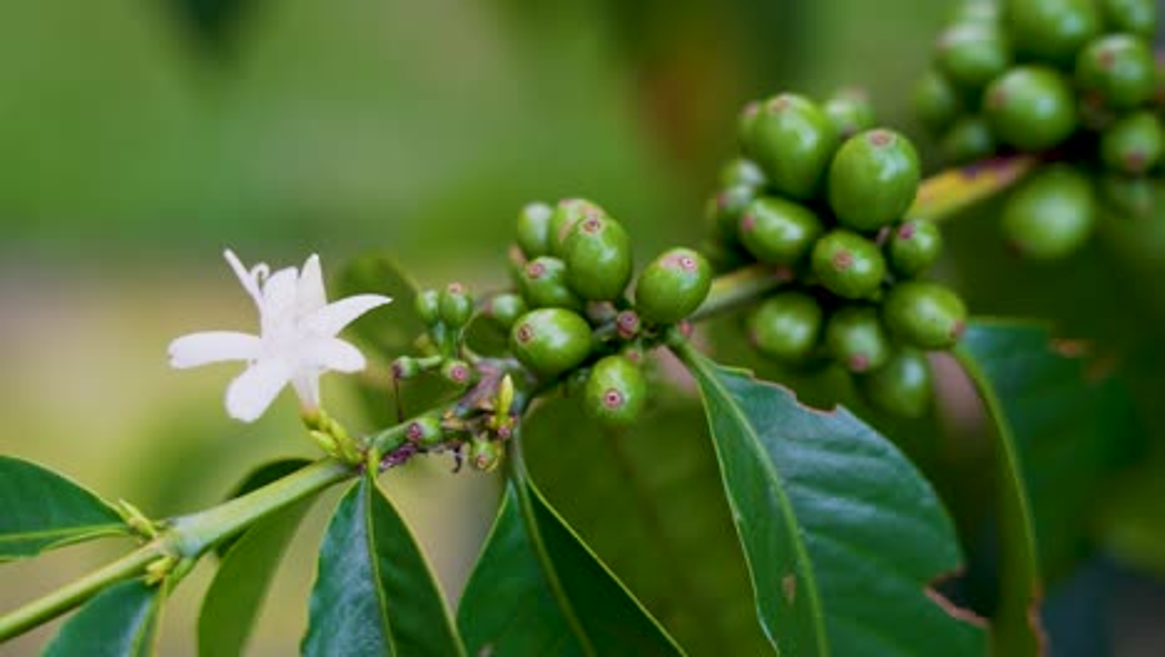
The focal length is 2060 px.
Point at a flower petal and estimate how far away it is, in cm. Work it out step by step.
Position in the image: (212, 349)
Edges: (170, 354), (260, 344)
Size in pixels = sqrt((260 - 170)^2 + (354 - 344)^2) = 91 px
True size: about 1.1 cm
Distance = focal length * true size / size in pixels = 2060 * 1.1 / 91 = 24.9 cm
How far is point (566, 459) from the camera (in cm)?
31.2
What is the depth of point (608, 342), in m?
0.28
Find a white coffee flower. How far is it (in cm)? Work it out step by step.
Position in the image: (280, 339)
Edges: (175, 367), (387, 297)
Size in pixels = sqrt((387 - 175)^2 + (367 - 297)^2) = 223 px
True size: about 2.8 cm
Distance = focal length * true size / size in pixels = 2060 * 2.8 / 223 = 25.9 cm
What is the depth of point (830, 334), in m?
0.30
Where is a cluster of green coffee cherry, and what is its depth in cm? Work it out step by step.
Position in the image: (837, 247)
Edges: (772, 98), (912, 416)
Size in pixels = sqrt((912 - 772)^2 + (416 - 98)^2) = 347 px
True size: about 5.0 cm
Distance = focal length * true size / size in pixels = 2060 * 5.0 / 347 = 29.7 cm
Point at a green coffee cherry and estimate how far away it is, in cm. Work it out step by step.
Position in the image: (792, 145)
Edges: (777, 95), (807, 197)
Size in pixels = sqrt((807 - 777)^2 + (197 - 95)^2) = 106 px
True size: about 1.5 cm
Distance = focal length * true size / size in pixels = 2060 * 1.5 / 106 = 29.2 cm
